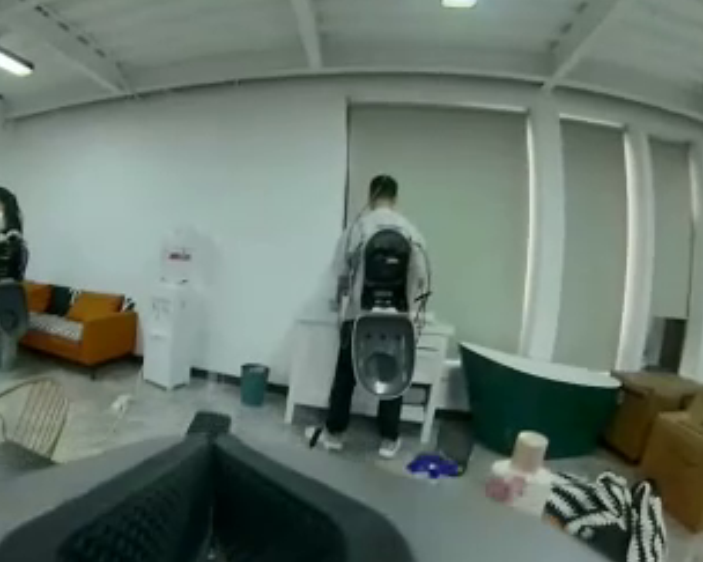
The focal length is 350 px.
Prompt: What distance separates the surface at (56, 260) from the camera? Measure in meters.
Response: 2.7 m

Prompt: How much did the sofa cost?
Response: Can't tell from the photo

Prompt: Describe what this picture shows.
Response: A person wearing equipment on their back stands facing away at a white desk in a bright room, with a sofa, a water dispenser, a bathtub and cardboard boxes around.

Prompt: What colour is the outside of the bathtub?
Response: Dark green

